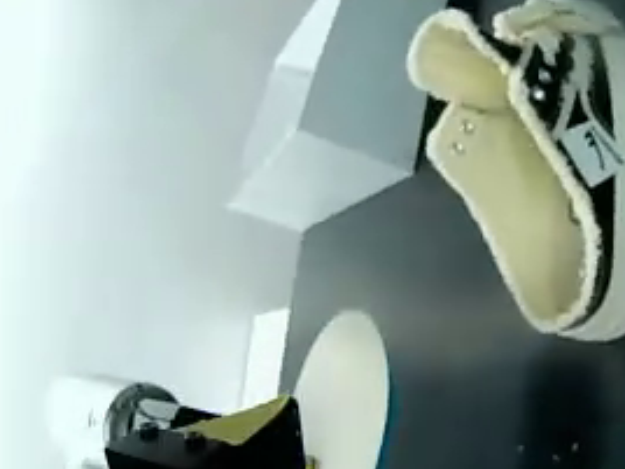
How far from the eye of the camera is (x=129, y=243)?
5.209 feet

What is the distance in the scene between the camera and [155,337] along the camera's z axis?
155.7 cm

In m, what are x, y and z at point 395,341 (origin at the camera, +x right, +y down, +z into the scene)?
(0.079, 0.106, 0.474)

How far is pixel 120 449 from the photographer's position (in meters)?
0.078

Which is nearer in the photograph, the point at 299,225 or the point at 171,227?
the point at 299,225

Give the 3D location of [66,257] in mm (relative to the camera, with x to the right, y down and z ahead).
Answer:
(-841, 72, 1502)

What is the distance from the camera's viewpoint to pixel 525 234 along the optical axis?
276 millimetres

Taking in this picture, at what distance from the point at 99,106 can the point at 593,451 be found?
1.783 m

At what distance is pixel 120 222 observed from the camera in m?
1.590

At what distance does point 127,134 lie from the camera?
5.406 feet

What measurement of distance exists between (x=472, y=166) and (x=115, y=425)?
1.188 feet

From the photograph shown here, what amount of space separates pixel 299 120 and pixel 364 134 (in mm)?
74

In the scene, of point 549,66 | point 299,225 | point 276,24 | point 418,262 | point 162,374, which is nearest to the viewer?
point 549,66

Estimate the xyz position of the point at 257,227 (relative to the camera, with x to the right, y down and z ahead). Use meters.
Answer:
(-0.198, -0.025, 1.757)

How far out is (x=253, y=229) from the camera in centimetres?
174.9

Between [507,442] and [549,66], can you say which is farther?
[507,442]

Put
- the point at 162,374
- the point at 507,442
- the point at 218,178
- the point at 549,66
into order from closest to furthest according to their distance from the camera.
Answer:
the point at 549,66
the point at 507,442
the point at 162,374
the point at 218,178

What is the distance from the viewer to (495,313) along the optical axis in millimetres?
342

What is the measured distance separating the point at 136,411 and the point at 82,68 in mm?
1602

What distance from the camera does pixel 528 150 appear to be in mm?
299

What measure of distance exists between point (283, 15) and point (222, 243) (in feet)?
3.187

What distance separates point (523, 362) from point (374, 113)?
32.5cm

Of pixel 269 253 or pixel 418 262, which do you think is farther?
pixel 269 253
